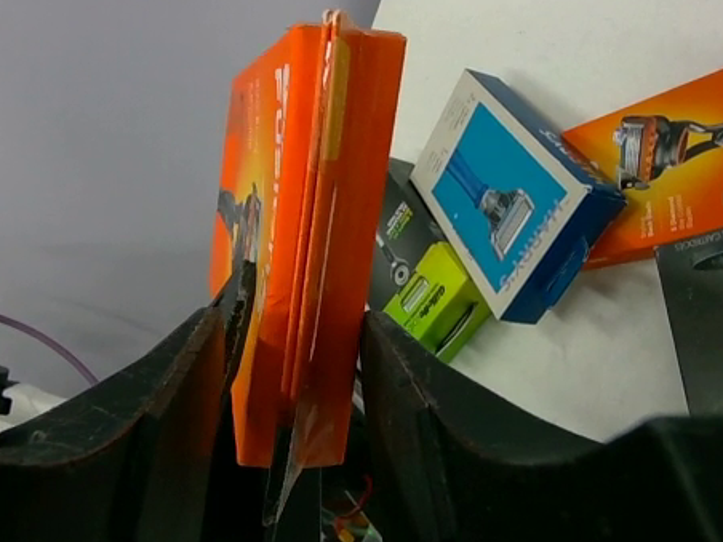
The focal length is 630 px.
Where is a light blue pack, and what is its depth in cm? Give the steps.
Position in the image: (522, 207)
Endpoints: (453, 244), (559, 135)
Span in pixels = sqrt((559 - 453)**2 + (244 - 135)**2) = 152 px
Real span ~ 11.4 cm
Depth = focal length * real span / span in pixels = 630 * 11.4 / 152 = 47.2 cm
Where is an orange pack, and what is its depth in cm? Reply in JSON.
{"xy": [706, 155], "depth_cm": 37.1}
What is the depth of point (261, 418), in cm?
14.2
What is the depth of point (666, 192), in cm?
38.7
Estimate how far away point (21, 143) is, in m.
0.669
